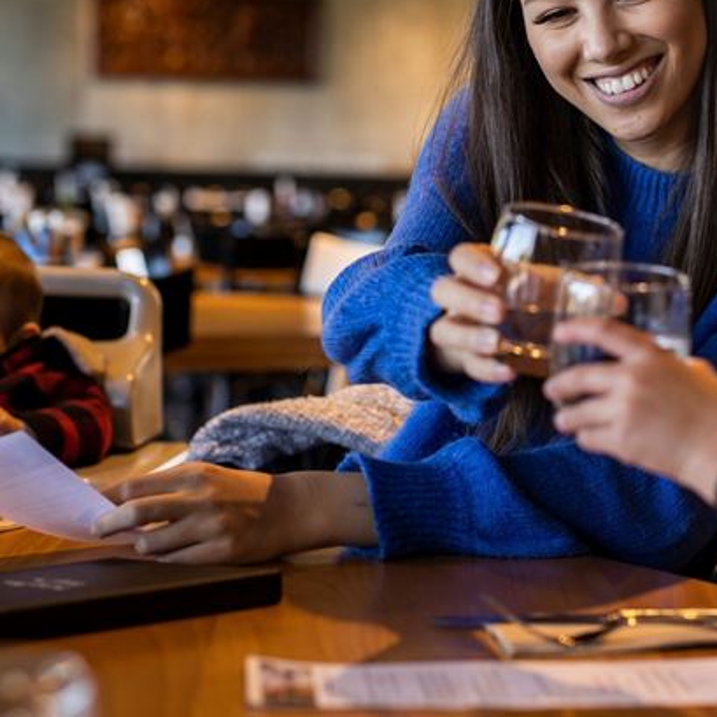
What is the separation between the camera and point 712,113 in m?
1.63

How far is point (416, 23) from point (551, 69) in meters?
14.7

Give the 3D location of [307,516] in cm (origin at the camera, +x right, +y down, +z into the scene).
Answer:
(-5, 14, 145)

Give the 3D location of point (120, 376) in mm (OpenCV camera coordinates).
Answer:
(-373, 27, 2464)

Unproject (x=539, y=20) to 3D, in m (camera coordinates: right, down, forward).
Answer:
(0.18, -0.35, 1.60)

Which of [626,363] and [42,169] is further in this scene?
[42,169]

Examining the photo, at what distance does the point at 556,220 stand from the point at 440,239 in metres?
0.55

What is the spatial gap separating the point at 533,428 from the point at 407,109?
48.4 feet

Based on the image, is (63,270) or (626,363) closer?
(626,363)

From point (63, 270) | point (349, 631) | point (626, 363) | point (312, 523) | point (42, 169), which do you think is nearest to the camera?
point (626, 363)

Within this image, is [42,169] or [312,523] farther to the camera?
[42,169]

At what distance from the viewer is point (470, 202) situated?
1.73 m

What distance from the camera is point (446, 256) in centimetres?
156

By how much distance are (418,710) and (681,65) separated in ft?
2.67

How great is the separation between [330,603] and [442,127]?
700 millimetres

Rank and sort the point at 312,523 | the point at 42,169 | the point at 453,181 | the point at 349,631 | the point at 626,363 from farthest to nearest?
the point at 42,169 → the point at 453,181 → the point at 312,523 → the point at 349,631 → the point at 626,363

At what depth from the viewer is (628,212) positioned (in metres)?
1.74

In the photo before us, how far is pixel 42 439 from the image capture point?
7.28 ft

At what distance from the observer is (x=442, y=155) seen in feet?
5.77

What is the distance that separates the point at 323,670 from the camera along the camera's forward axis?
43.8 inches

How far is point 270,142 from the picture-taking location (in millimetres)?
16120

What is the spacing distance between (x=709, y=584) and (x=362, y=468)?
0.33 m

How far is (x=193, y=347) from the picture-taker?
324cm
